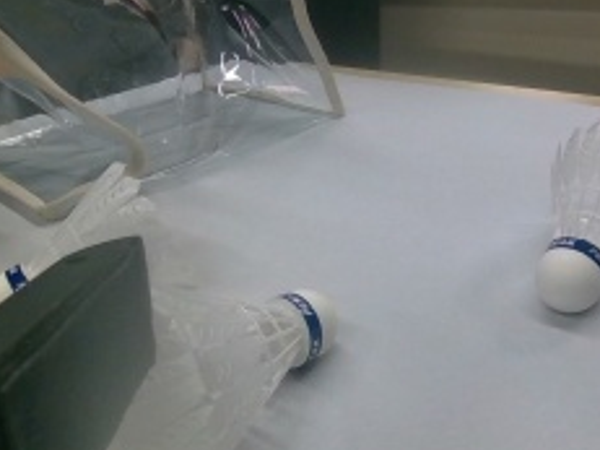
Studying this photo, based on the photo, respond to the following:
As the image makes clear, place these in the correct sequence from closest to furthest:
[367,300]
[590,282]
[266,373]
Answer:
[266,373]
[590,282]
[367,300]

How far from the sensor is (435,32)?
5.642 ft

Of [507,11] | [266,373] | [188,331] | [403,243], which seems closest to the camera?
[188,331]

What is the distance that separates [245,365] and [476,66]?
66.32 inches

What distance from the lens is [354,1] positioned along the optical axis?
1.23 m

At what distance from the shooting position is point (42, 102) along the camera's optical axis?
324 mm

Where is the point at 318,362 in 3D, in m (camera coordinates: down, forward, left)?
(0.050, 0.209, -0.007)

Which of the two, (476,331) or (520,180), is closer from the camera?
(476,331)

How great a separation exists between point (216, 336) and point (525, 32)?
160.8 cm

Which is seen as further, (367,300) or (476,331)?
(367,300)

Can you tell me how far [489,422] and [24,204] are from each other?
0.30m

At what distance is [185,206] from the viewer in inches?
13.76

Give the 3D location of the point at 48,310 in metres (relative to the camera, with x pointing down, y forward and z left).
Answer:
(0.010, 0.072, 0.030)

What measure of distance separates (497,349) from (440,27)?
1675 millimetres

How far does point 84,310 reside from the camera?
75mm

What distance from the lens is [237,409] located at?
0.534 ft

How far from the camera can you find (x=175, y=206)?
352mm

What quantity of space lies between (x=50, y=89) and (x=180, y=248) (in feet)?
0.34

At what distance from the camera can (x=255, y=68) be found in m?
0.47

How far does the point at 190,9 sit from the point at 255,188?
0.14 m

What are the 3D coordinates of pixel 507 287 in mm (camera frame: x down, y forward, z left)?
(26, 230, -88)

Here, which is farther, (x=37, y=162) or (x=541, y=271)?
(x=37, y=162)

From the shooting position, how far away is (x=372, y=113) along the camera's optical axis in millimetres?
469
